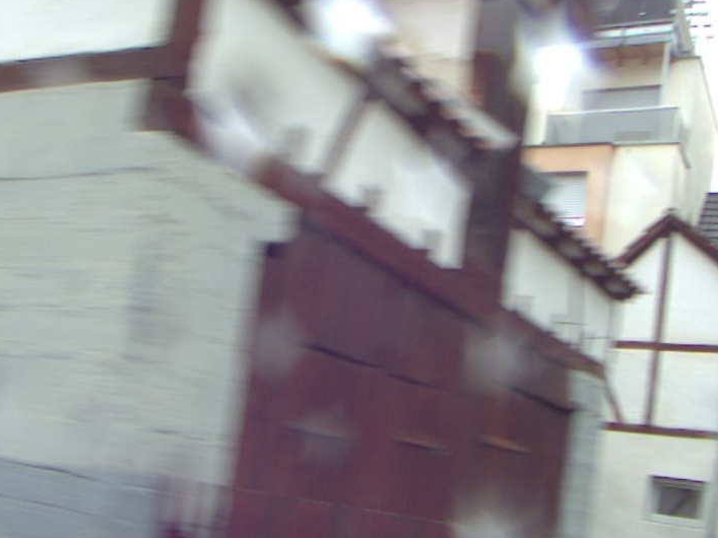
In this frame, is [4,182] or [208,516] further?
[4,182]

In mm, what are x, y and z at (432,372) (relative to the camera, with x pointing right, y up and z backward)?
(460, -638, -6479)

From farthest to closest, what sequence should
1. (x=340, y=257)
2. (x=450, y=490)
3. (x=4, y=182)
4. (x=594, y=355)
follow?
(x=594, y=355) > (x=450, y=490) > (x=340, y=257) > (x=4, y=182)

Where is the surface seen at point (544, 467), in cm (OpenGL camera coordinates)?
(154, -160, -847)

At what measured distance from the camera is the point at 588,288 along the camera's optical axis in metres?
9.04

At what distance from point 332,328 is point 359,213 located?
603 millimetres

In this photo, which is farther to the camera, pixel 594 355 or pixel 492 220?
pixel 594 355

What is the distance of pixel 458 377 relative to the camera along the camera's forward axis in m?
6.82

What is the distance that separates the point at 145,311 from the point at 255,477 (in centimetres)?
115

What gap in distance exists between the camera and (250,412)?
184 inches

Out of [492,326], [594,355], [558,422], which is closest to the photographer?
[492,326]

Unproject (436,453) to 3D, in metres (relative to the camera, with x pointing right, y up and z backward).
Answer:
(0.50, -1.15, -6.54)

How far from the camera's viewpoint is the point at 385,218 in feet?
18.8

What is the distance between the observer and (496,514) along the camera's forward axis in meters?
7.59

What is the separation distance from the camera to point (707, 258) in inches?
605

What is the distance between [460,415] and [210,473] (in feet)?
9.43

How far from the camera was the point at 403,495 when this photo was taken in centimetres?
613

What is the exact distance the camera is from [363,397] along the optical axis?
5.66m

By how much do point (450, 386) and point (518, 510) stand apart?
181cm

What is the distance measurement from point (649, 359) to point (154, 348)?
12.4 metres

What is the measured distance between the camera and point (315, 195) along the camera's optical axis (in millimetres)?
5157

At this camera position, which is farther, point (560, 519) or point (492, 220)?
point (560, 519)

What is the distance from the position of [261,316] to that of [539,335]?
3872mm
